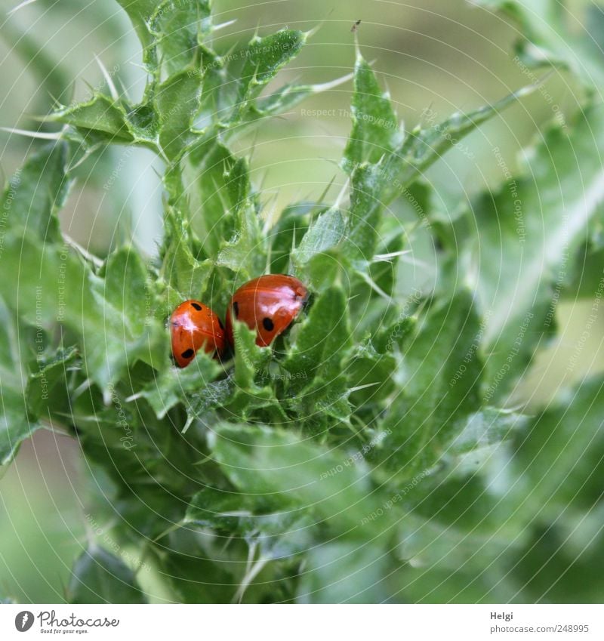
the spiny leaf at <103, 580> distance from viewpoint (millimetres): 80
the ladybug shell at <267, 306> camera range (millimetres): 71
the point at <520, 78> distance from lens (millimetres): 101
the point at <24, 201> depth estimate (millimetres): 81
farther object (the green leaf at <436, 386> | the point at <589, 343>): point at <589, 343>
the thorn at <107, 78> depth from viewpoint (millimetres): 81
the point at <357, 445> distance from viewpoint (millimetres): 73
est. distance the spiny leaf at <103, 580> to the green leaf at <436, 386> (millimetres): 33
